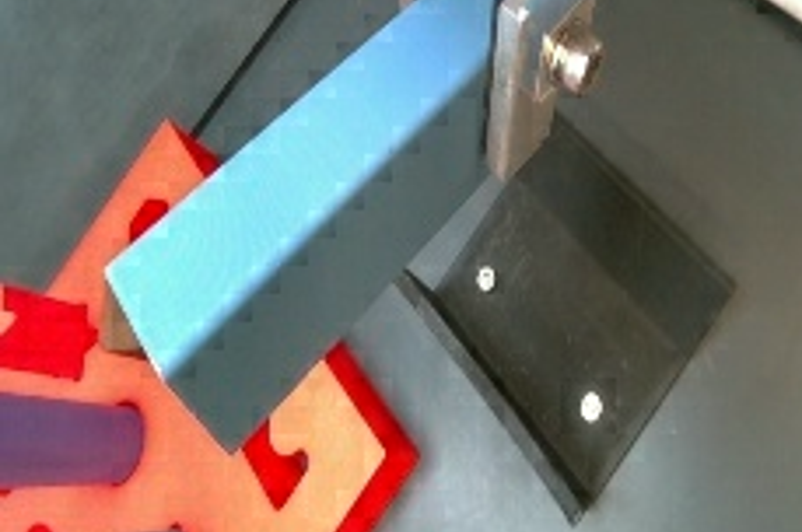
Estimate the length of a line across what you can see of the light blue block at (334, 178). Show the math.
Physical size ≈ 4.6 cm
Edges: (276, 121), (413, 257)
Size in the image = √((413 − 276)² + (257 − 121)²) = 193 px
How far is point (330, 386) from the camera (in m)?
0.280
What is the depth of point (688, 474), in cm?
26.6
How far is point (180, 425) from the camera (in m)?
0.303
